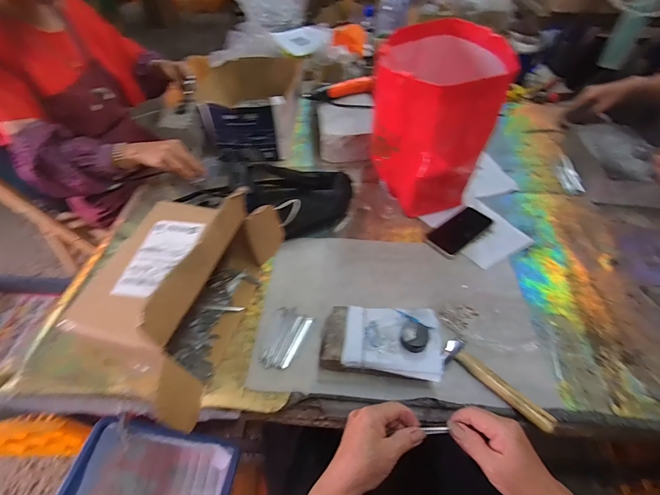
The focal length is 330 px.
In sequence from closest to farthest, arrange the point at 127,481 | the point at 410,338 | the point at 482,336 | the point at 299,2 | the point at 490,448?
1. the point at 490,448
2. the point at 410,338
3. the point at 482,336
4. the point at 127,481
5. the point at 299,2

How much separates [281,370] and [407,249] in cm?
30.5

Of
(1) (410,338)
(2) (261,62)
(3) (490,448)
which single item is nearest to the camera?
(3) (490,448)

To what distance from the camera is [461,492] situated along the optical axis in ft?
1.71

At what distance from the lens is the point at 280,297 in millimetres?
572

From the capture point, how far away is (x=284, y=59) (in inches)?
36.57

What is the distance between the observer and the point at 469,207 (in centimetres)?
69.6

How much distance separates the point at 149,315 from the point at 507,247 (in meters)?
0.62

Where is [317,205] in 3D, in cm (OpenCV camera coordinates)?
(-2.7, -9.1, 71.6)

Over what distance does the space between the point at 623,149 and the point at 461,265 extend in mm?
434

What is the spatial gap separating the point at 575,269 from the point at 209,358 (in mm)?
642

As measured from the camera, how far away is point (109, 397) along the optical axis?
0.48 metres

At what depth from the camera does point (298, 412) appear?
0.47 metres

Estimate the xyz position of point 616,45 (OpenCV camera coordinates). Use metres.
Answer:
(0.978, -0.691, 1.133)

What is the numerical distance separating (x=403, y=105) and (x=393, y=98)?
0.02 meters

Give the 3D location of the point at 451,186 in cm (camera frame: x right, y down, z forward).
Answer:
(24.4, -12.2, 66.7)

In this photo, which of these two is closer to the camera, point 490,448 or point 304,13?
point 490,448

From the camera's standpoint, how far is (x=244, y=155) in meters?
0.82

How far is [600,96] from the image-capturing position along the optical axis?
784 millimetres

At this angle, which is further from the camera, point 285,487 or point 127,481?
point 127,481

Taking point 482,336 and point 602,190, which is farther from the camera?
point 602,190

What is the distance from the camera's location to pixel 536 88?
100.7cm

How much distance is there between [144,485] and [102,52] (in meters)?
1.02
